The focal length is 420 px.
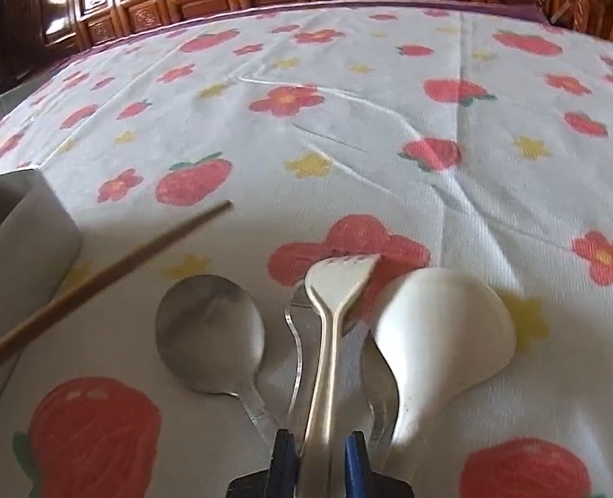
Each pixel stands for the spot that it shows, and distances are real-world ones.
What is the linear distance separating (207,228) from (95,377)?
94 mm

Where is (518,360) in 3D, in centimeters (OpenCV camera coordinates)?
(7.9, 3.8, 13.7)

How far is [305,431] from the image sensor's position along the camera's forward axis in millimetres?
122

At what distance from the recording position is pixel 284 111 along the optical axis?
29.8 centimetres

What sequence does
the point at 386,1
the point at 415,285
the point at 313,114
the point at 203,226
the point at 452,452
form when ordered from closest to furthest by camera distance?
1. the point at 452,452
2. the point at 415,285
3. the point at 203,226
4. the point at 313,114
5. the point at 386,1

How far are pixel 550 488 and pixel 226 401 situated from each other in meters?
0.120

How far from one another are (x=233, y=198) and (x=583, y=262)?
18.2 cm

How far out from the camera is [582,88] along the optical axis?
29.5 centimetres

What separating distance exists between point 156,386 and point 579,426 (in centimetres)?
16.3

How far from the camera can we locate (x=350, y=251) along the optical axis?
0.188m

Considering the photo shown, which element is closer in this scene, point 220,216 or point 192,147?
point 220,216

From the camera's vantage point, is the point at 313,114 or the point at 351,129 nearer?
the point at 351,129

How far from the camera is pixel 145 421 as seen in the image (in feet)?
0.473

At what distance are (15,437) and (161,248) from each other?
12.2cm

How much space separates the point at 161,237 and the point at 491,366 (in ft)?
0.573

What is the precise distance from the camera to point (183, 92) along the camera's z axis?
371 millimetres

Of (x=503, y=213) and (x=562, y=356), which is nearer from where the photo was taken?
(x=562, y=356)

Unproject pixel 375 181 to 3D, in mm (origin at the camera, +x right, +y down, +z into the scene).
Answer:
(36, -37, 221)

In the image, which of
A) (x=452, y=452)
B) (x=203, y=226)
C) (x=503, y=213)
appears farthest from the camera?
(x=203, y=226)

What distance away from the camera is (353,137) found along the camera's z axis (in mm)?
257

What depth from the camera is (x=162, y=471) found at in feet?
0.423

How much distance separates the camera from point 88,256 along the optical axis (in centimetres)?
22.3

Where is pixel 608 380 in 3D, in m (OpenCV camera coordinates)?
(0.115, 0.043, 0.124)
